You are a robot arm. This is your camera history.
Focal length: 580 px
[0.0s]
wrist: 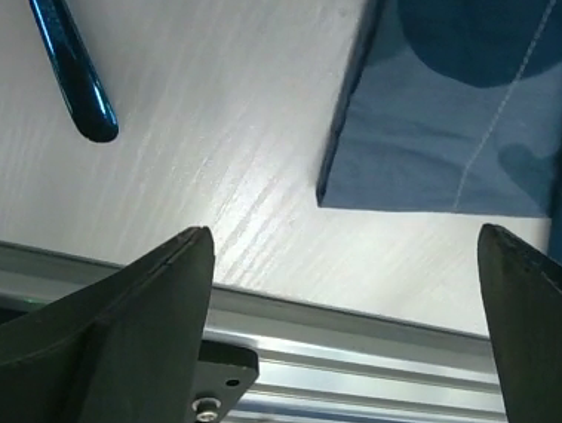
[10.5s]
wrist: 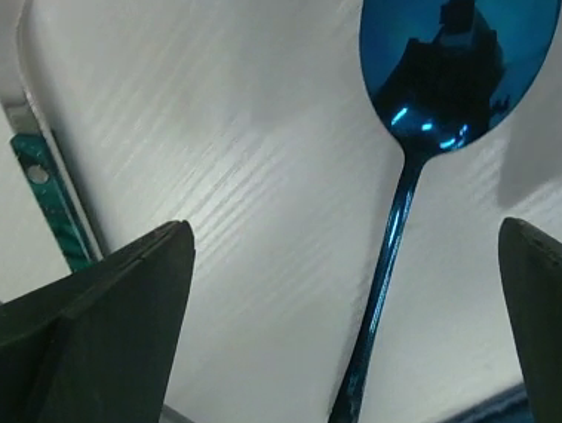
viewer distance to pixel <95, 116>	17.5 centimeters
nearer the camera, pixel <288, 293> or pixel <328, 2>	Pixel <328, 2>
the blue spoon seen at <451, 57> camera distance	11.8 centimeters
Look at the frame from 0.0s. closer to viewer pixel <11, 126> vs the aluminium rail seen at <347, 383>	Pixel <11, 126>
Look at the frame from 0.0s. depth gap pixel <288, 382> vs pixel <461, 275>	5.9 centimeters
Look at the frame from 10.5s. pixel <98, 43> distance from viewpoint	15.8 centimeters
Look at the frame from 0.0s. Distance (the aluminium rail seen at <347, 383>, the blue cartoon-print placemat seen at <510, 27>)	21.3 centimeters
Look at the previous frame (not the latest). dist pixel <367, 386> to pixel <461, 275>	10.1 centimeters
